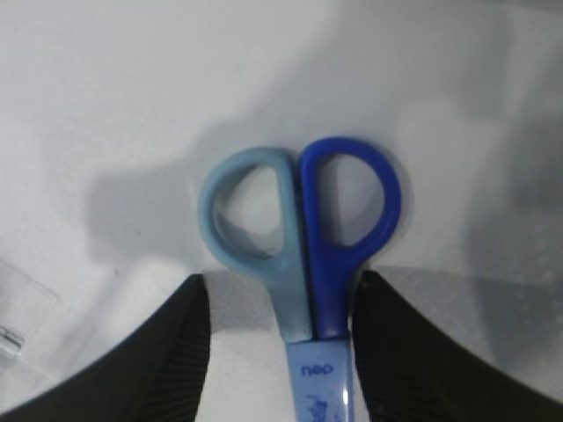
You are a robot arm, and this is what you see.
Euclidean distance the surface at (545, 105) to the surface at (451, 104) (meters): 0.024
the surface at (453, 308) depth value (meters): 0.125
the surface at (545, 105) z-depth (meters): 0.112
the surface at (508, 41) distance to camera (meters): 0.108
